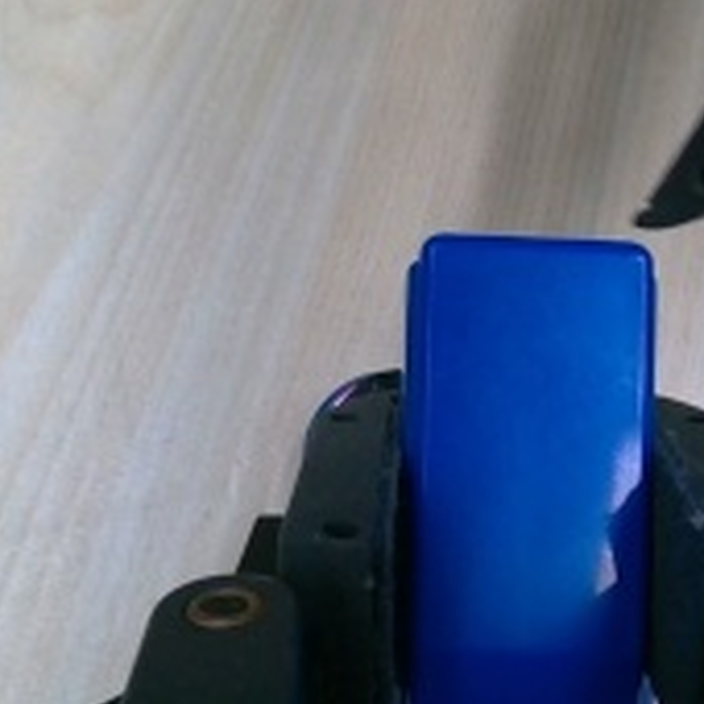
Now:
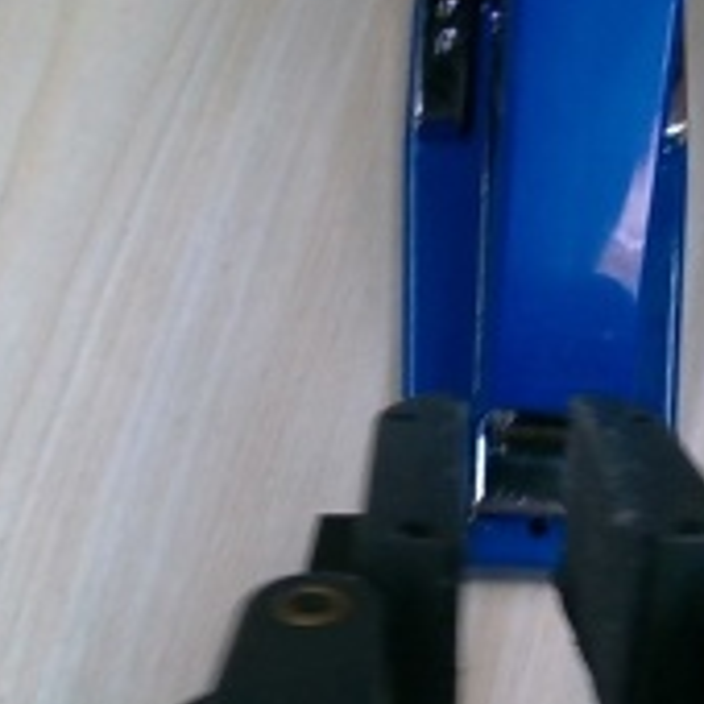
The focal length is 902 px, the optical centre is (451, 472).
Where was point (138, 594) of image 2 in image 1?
out of view
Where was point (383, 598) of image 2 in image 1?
on the gripper
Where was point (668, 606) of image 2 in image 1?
on the gripper
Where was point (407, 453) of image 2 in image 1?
on the gripper
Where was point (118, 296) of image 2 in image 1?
out of view
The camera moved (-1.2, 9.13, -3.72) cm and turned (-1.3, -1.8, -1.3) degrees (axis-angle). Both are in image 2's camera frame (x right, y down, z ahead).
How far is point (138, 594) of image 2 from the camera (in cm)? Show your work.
Same point in image 1: out of view, so can't triangulate
Depth ≈ 16.5 cm
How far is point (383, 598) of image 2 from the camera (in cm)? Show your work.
Same point in image 1: it moves with the camera, so can't triangulate
Depth ≈ 7.9 cm
